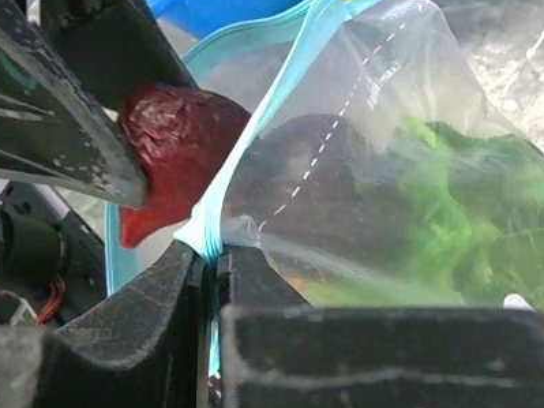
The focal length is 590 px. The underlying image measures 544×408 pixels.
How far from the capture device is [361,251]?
16.8 cm

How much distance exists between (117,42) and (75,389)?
19.4 centimetres

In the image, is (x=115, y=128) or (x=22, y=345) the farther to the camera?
(x=115, y=128)

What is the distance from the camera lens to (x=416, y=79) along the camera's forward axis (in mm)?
193

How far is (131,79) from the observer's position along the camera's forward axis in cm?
22.0

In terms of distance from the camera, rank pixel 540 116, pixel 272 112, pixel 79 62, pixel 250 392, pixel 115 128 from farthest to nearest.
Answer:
1. pixel 540 116
2. pixel 79 62
3. pixel 115 128
4. pixel 272 112
5. pixel 250 392

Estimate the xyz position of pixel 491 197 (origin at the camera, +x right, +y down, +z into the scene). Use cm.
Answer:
(7.6, -0.3, 21.0)

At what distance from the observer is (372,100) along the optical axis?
178 mm

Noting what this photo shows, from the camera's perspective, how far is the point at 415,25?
0.189 metres

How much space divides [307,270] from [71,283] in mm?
383

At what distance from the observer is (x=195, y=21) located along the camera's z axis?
41.0 cm

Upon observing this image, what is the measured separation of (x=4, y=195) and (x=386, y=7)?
480 millimetres

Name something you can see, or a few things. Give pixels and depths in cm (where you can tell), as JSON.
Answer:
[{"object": "zip-top bag", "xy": [417, 107], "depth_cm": 19.2}, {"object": "zipper", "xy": [267, 93]}]

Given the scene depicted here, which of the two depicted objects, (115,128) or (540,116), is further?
(540,116)

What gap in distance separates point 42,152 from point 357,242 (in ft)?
0.337

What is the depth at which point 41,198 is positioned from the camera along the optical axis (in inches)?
20.98

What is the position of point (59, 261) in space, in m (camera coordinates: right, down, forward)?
(-0.175, 0.047, 0.482)

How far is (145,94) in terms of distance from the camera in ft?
0.663
